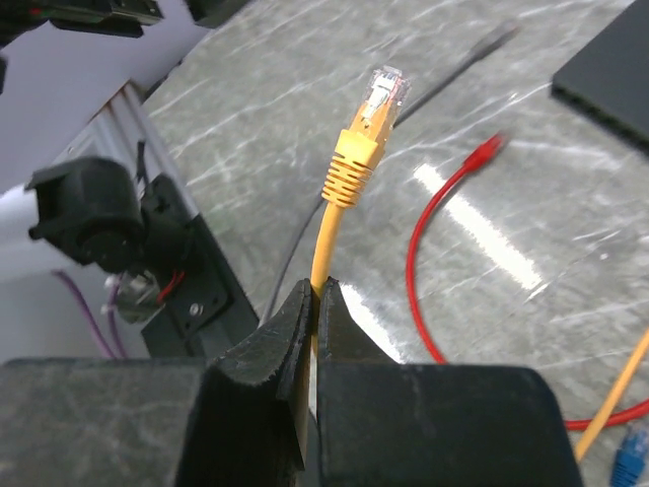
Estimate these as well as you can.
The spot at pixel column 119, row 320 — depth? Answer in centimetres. ~45.5cm
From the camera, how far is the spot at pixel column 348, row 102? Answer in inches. ~16.1in
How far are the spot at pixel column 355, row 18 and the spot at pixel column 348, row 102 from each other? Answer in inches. ~4.2in
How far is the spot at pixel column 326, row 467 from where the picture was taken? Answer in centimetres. ~2.9cm
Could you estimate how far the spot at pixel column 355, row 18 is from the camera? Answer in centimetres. ~43.6cm
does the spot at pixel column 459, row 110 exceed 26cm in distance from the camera Yes
